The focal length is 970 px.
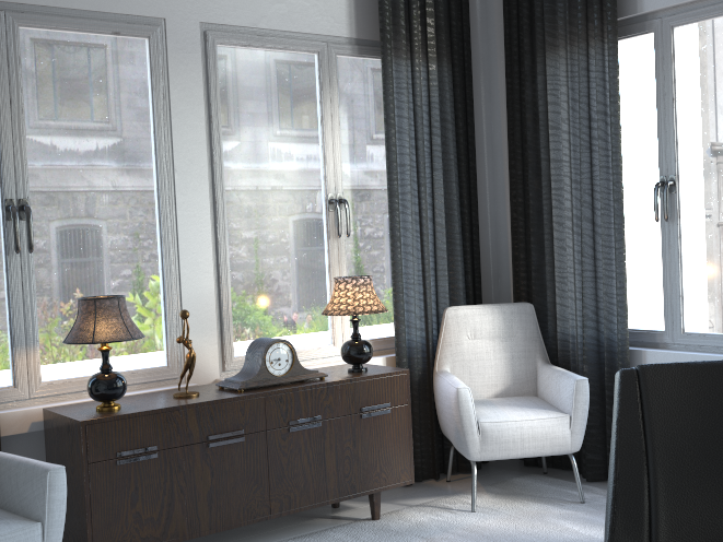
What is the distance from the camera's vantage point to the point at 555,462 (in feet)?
15.3

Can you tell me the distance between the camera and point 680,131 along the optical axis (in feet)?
13.6

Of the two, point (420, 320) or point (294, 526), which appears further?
point (420, 320)

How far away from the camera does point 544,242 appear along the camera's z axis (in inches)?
183

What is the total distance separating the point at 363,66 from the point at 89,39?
4.31 ft

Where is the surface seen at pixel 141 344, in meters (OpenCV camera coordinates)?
(-0.88, 0.29, 3.88)

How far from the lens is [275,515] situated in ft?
12.0

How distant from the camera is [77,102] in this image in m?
3.73

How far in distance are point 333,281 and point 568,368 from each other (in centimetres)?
120

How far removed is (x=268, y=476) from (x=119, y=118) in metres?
1.51

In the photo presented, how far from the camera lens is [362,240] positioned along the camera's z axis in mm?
4529

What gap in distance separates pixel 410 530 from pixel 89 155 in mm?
1926

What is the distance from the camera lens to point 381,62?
4.43 metres

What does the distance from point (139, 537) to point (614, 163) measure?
250cm

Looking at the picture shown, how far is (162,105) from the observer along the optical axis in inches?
154

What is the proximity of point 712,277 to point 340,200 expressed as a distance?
5.41 feet

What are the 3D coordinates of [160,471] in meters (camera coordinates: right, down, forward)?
(-0.70, 0.70, 3.37)

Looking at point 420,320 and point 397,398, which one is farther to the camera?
point 420,320

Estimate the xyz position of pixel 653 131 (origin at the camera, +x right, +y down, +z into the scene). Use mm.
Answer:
(1293, -617, 4270)

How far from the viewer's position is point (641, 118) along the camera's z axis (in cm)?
432

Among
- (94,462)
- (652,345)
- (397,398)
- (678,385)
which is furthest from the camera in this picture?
(652,345)

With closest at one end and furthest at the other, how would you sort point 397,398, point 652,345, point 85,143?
point 85,143 → point 397,398 → point 652,345

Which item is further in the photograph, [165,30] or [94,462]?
[165,30]
